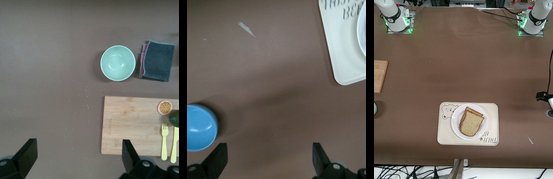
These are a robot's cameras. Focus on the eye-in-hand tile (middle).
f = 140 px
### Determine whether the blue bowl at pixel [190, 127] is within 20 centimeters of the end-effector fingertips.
No.

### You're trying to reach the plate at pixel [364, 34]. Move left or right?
Right.

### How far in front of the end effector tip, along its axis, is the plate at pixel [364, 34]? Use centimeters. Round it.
26 centimeters.

